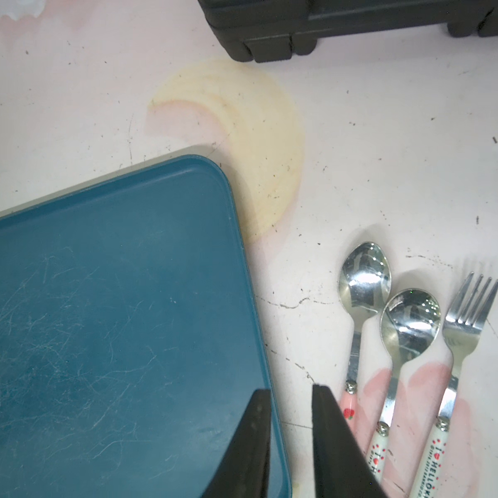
What advance is still needed to bring the fingertips level with the white-handled spoon at x=410, y=327? (Unit: inches)
The fingertips would come level with the white-handled spoon at x=410, y=327 after a forward move of 2.9 inches.
So if I just push forward from here, do I pass within 0.9 inches of the pink-handled spoon at x=364, y=280? Write 1 for yes and 0 for no.
0
Which way is the white-handled spoon at x=410, y=327, left or right of the gripper jaws?
Compared with the jaws, the white-handled spoon at x=410, y=327 is off to the right.
Measure the sideways offset of the white-handled fork at x=469, y=318 from the jaws. (Unit: inches)
Measured left/right from the fingertips, the white-handled fork at x=469, y=318 sits 4.8 inches right.
